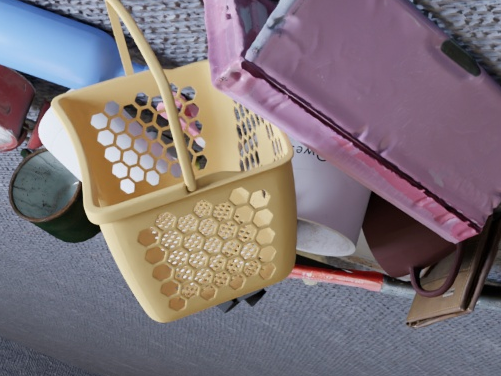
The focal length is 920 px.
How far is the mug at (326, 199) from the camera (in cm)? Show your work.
Edge pixels: (306, 146), (307, 254)
Physical size across the line of sight ≈ 8.2 cm
Apparent size = √((307 − 306)² + (254 − 146)²) = 108 px
Distance = focal length × physical size ÷ apparent size = 920 × 8.2 ÷ 108 = 69.9 cm
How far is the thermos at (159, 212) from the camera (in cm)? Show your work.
Edge pixels: (145, 73), (223, 302)
Physical size across the line of sight ≈ 19.9 cm
Apparent size = √((223 − 145)² + (302 − 73)²) = 242 px
Distance = focal length × physical size ÷ apparent size = 920 × 19.9 ÷ 242 = 75.7 cm
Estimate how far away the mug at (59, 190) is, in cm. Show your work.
Edge pixels: (18, 165), (93, 236)
Physical size across the line of sight ≈ 11.2 cm
Apparent size = √((93 − 18)² + (236 − 165)²) = 103 px
Distance = focal length × physical size ÷ apparent size = 920 × 11.2 ÷ 103 = 100.0 cm
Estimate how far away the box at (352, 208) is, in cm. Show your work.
Edge pixels: (293, 147), (449, 252)
Physical size across the line of sight ≈ 17.3 cm
Apparent size = √((449 − 293)² + (252 − 147)²) = 188 px
Distance = focal length × physical size ÷ apparent size = 920 × 17.3 ÷ 188 = 84.7 cm
